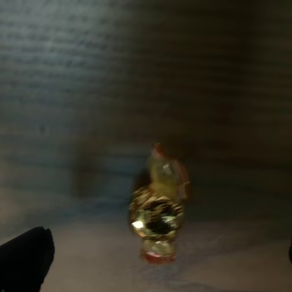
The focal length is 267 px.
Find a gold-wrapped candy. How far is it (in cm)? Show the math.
Pixel: (158, 212)
Endpoints: (131, 198), (184, 209)
Size in the image = sqrt((184 - 131)^2 + (209 - 198)^2) = 54 px
Physical size ≈ 2.1 cm
Distance from the camera = focal length * physical size / size in the image = 267 * 2.1 / 54 = 10.4 cm
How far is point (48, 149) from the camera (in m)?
0.103
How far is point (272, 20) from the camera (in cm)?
8.9
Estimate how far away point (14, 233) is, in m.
0.119
